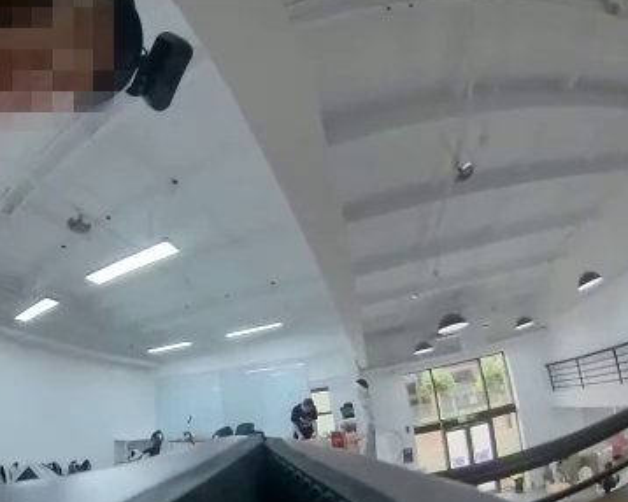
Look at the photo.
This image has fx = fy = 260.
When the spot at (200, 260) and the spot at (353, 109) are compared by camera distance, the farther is the spot at (200, 260).
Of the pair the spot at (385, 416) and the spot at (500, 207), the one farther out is the spot at (385, 416).
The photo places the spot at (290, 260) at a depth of 14.5 ft.
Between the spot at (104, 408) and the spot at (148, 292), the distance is 9.5 ft.
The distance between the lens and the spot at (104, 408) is 12.5 ft.
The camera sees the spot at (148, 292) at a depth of 13.6 ft.
